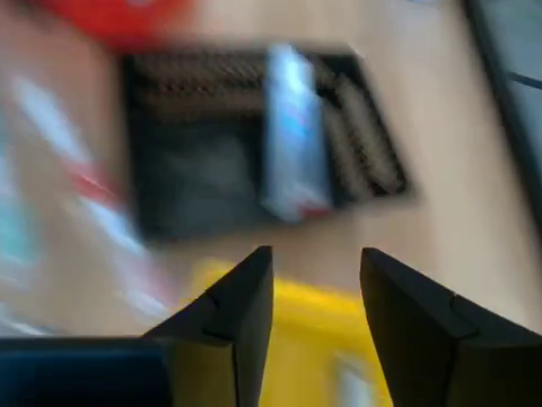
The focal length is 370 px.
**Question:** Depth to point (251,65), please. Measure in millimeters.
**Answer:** Approx. 225 mm

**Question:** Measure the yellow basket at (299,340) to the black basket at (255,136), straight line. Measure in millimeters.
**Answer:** Approx. 137 mm

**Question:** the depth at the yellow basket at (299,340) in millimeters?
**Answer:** Approx. 204 mm

